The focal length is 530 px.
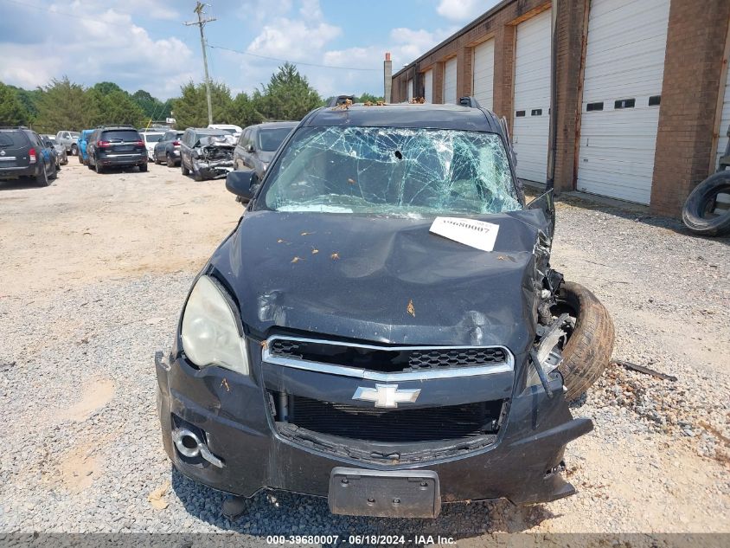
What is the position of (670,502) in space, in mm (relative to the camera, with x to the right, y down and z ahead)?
(1476, 1102, 2565)

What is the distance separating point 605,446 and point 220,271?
7.60ft

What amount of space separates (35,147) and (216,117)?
138ft

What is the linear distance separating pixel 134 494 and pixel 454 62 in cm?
2277

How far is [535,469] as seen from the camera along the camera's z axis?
206cm

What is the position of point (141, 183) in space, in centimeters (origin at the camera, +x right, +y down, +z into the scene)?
(-738, -297, 1755)

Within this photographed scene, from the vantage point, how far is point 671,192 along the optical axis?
9441 millimetres

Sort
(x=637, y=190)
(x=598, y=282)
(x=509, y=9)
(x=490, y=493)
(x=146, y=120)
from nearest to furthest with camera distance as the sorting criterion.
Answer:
1. (x=490, y=493)
2. (x=598, y=282)
3. (x=637, y=190)
4. (x=509, y=9)
5. (x=146, y=120)

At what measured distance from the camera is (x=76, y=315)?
524 cm

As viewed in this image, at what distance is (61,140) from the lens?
113ft

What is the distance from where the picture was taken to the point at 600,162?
12.1 meters

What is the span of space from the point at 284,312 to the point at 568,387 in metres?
1.90

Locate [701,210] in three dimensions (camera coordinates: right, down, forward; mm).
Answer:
(5302, -994, 8363)

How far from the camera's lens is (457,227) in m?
2.85

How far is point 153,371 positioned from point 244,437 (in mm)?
2186

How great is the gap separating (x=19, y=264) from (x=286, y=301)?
6.98m

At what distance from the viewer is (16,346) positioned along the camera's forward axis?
4471 mm

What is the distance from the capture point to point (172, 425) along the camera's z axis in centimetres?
225

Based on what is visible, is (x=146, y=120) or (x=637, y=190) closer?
(x=637, y=190)

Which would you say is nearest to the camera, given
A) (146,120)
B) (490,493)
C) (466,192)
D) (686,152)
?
(490,493)

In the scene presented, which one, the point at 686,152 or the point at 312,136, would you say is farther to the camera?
the point at 686,152

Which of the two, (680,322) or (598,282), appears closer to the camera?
(680,322)

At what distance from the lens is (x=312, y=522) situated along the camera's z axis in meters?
2.44
